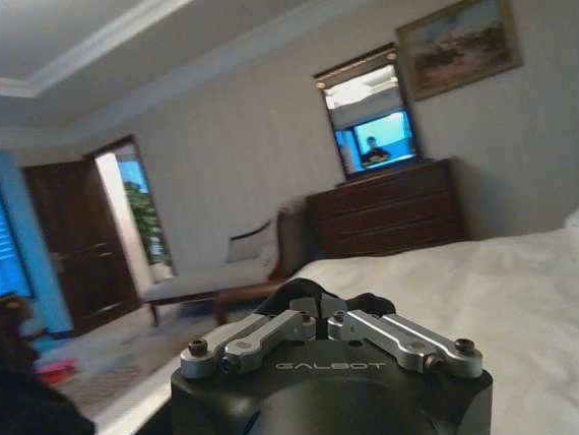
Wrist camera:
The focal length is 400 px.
<question>Judging from the image, how far is pixel column 370, row 136 from pixel column 206, row 148? I need it in cm. No need to be exact.</question>
<answer>174</answer>
<question>How much is the distance from pixel column 354, row 264 to pixel column 100, row 390? I need it in cm. No need to be exact.</question>
<answer>222</answer>
<question>How far back from the lens is pixel column 36, row 202? I need it in cm. No need to be exact.</question>
<answer>439</answer>
<question>From where this photo was taken, how far away is pixel column 567, row 159? I need it in cm. No need to be exact.</question>
<answer>284</answer>
<question>Depth estimate for pixel column 80, row 230, please. I need it in cm. No need to be exact.</question>
<answer>470</answer>
<question>pixel column 354, row 264 or pixel column 206, row 148 nearer to camera</question>
<answer>pixel column 354, row 264</answer>
<question>From this vantage point, how far off is pixel column 100, row 390? I need it in cm. No need to be exact.</question>
<answer>273</answer>
<question>is the camera less than 200 cm away from pixel column 370, row 136
Yes or no?</question>
<answer>No</answer>
